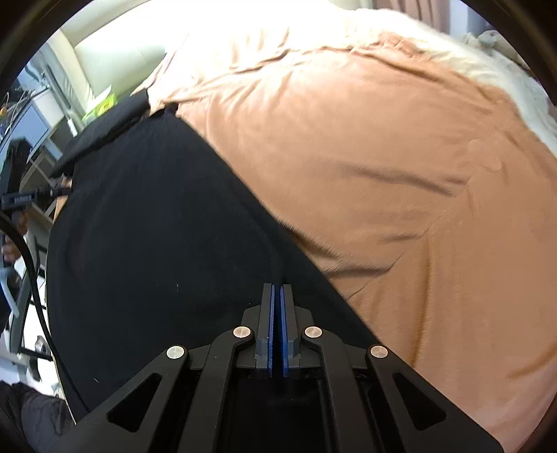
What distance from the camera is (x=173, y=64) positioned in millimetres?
462

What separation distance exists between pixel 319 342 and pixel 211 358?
0.039 m

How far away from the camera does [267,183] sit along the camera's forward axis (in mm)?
218

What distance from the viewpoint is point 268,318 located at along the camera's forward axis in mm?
88

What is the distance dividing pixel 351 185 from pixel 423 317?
136 millimetres

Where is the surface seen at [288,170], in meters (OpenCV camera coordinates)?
(0.011, -0.068, 0.221)

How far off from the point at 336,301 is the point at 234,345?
8.9cm

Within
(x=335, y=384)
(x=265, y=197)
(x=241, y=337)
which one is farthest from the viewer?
(x=265, y=197)

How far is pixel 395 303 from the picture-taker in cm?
14.4

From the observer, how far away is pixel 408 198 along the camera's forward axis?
0.596 feet

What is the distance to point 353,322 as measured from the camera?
132mm

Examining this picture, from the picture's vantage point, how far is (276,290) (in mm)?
119

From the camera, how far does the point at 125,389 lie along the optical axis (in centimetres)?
4.4

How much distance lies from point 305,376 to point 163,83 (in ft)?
2.510

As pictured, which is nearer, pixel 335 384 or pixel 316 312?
pixel 335 384

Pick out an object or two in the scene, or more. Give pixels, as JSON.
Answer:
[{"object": "pants", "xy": [146, 244]}]

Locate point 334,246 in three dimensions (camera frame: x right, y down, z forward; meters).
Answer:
(0.045, 0.008, 0.171)

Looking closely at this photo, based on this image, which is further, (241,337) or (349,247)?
(349,247)
